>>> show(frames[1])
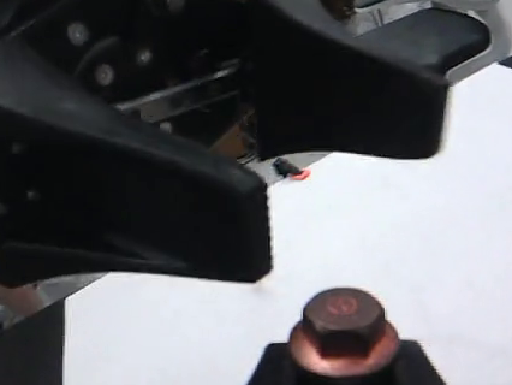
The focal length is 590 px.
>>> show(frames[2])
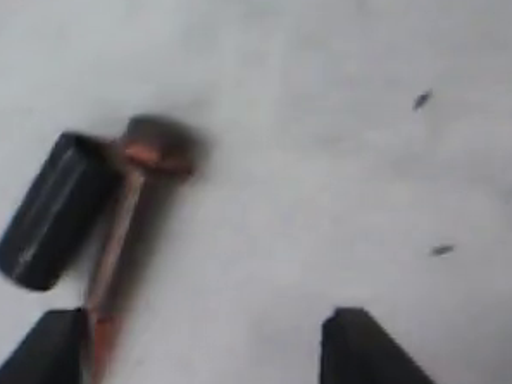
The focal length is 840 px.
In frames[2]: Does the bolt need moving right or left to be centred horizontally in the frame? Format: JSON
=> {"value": "right"}
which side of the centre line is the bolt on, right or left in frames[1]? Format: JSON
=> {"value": "right"}
